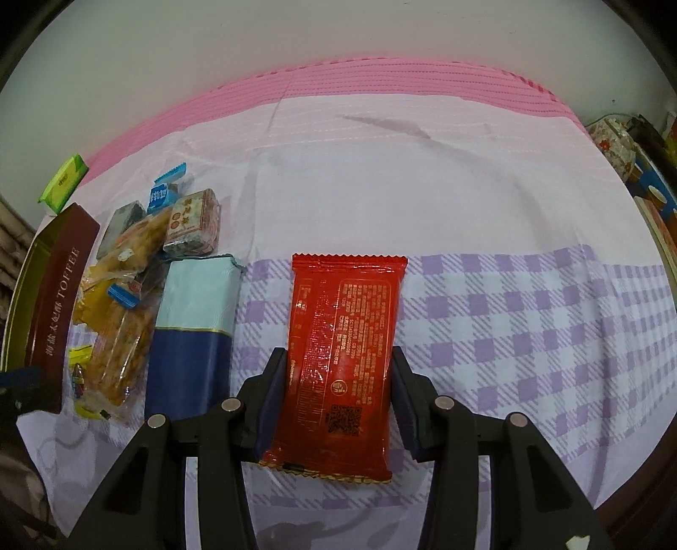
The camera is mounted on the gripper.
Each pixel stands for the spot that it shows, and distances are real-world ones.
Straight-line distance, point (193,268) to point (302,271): 70 millimetres.
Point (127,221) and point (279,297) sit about 160 millimetres from each other.
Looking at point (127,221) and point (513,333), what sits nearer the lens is point (513,333).
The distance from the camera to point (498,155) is 181 millimetres.
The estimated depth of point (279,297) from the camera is 141 millimetres.
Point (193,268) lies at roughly 140 millimetres from the camera.
